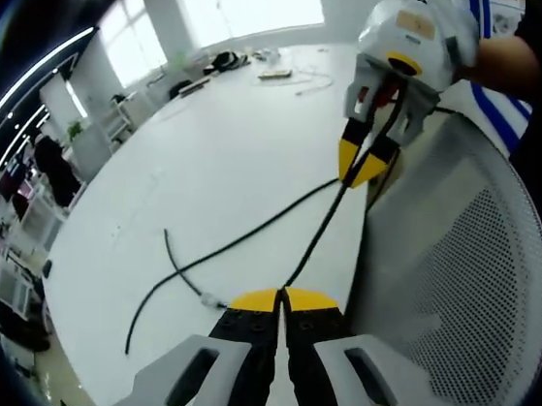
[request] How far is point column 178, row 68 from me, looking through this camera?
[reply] about 213.1 centimeters
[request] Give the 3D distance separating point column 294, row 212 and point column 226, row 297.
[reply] about 19.2 centimeters
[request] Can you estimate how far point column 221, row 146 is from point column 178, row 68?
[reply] about 253.0 centimeters
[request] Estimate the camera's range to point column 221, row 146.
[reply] about 57.2 centimeters
